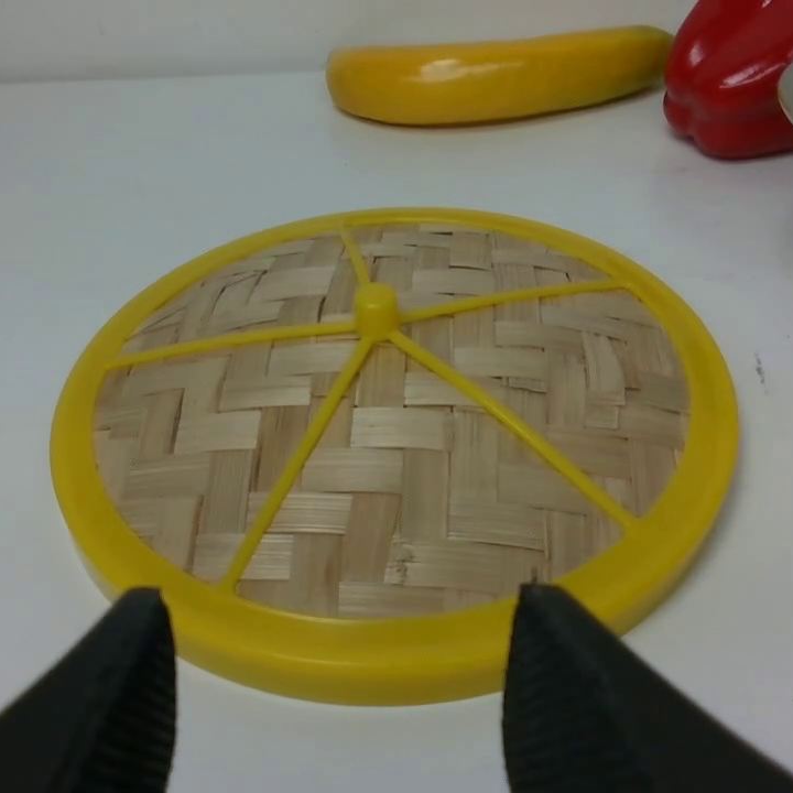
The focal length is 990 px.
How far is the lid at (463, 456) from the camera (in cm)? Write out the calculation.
Physical size ≈ 20.2 cm
Edges: (52, 456), (734, 456)
Apparent size = 734 - 52 = 682 px
Distance from the camera = focal length * physical size / apparent size = 990 * 20.2 / 682 = 29.3 cm
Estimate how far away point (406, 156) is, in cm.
45.7
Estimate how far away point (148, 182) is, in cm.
45.5
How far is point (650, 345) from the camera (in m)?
0.322
